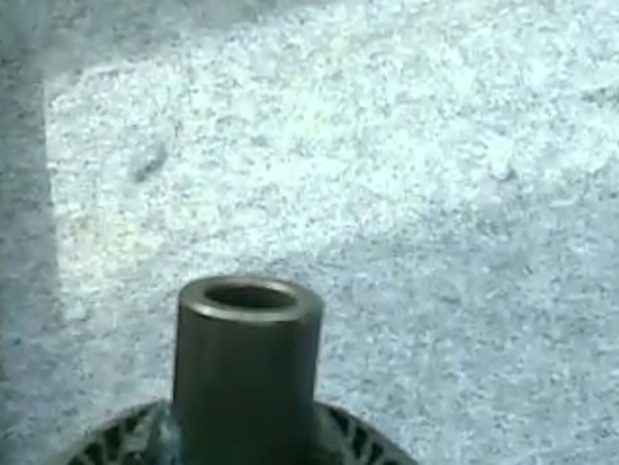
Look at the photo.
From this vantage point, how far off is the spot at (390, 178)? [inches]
It's 9.8 inches away.
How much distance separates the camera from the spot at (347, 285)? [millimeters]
It's roughly 231 millimeters from the lens.
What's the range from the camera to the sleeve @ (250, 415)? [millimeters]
It's 111 millimeters away.
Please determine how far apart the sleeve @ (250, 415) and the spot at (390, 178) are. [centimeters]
Looks like 14.8 centimeters.
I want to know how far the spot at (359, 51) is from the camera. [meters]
Around 0.277 meters.
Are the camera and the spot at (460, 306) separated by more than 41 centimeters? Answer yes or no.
No.
